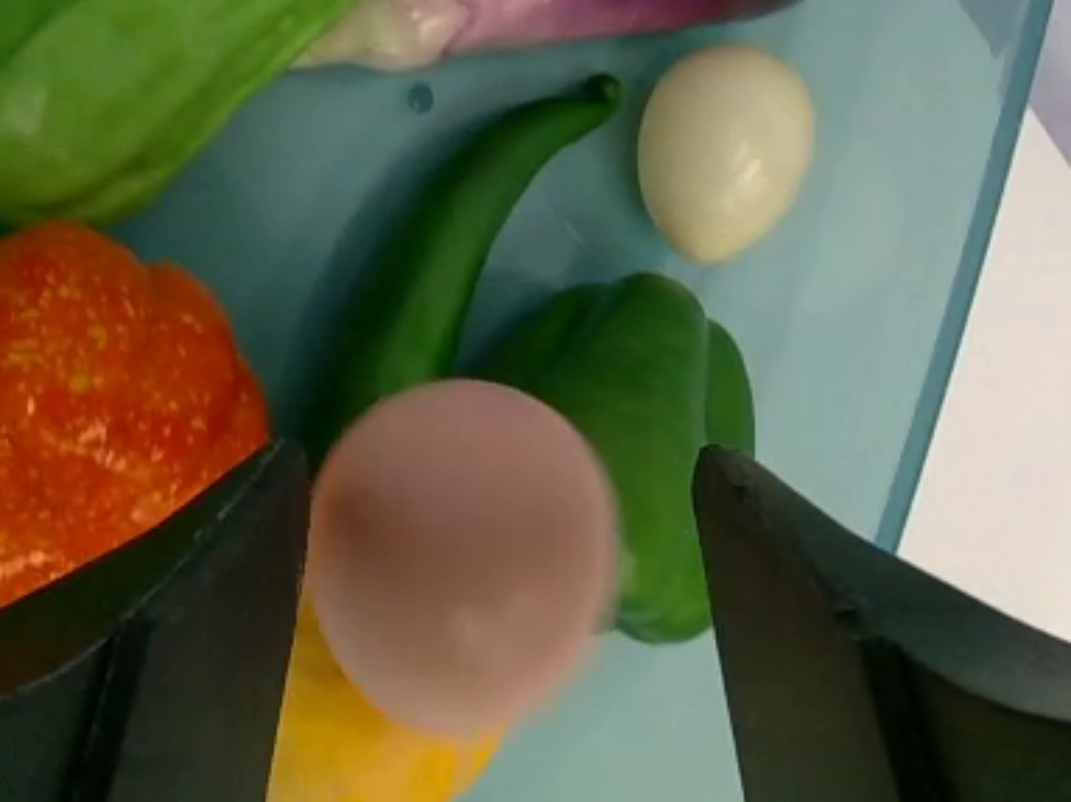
From the camera's viewpoint, on which side of the yellow lemon is the knobbly orange-red tomato at column 4, row 426 located: left or right?

left

If sunlight bounced off a mirror at the slender dark green pepper at column 468, row 230 and landed on the blocky green pepper at column 647, row 414, which way in the frame would the reflected light travel, left or right?

right

Should a planner that only sees the left half of the picture be able to grasp the knobbly orange-red tomato at column 4, row 426?

yes

If my eyes are on the yellow lemon and I'm where the camera is, should I glance right or left to spot the blocky green pepper at column 647, row 414?

right

Trimming the image from the top edge downward, which of the yellow lemon or the blocky green pepper at column 647, row 414 stays visible longer?

the yellow lemon

If a portrait-mode effect kept the foreground crisp and blurred the background, which of the knobbly orange-red tomato at column 4, row 426 or the blocky green pepper at column 647, row 414 would end up sharper?

the knobbly orange-red tomato

